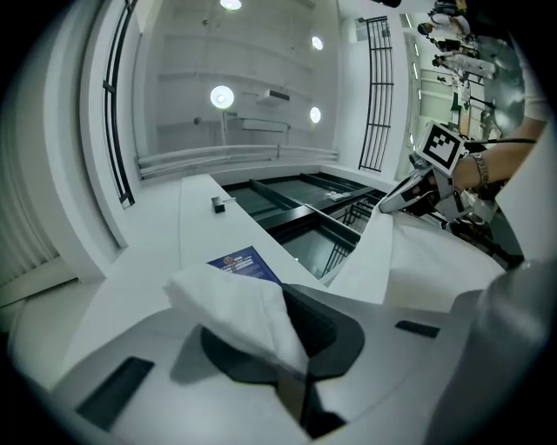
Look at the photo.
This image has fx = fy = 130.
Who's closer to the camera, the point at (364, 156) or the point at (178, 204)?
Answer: the point at (178, 204)
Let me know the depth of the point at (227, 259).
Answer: roughly 62 centimetres
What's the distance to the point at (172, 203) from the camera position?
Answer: roughly 119 centimetres
